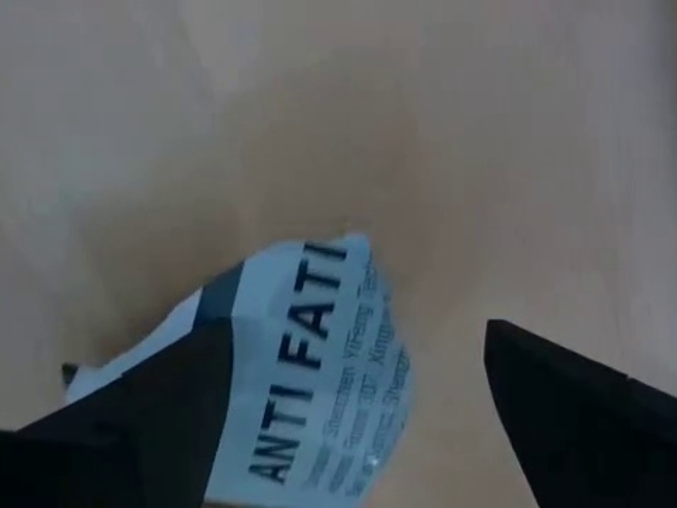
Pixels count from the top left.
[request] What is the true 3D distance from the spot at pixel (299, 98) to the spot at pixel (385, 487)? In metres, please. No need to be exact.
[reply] 0.12 m
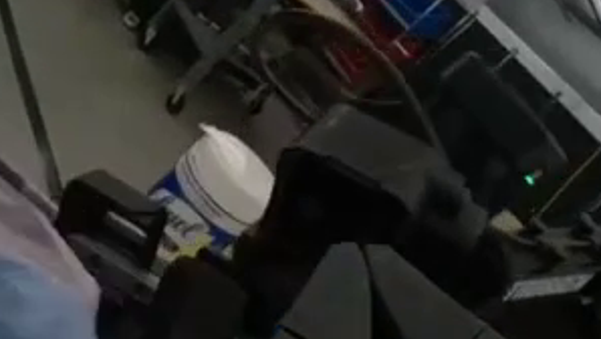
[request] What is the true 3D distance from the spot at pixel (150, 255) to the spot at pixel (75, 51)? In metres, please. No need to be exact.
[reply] 3.29 m
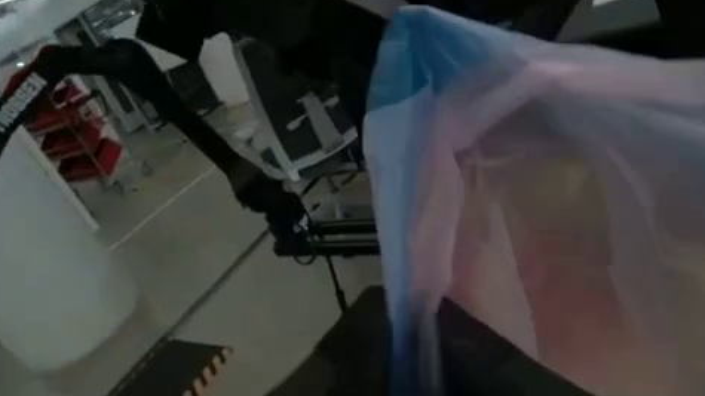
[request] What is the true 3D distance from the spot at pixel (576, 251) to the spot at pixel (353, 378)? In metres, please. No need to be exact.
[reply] 0.10 m
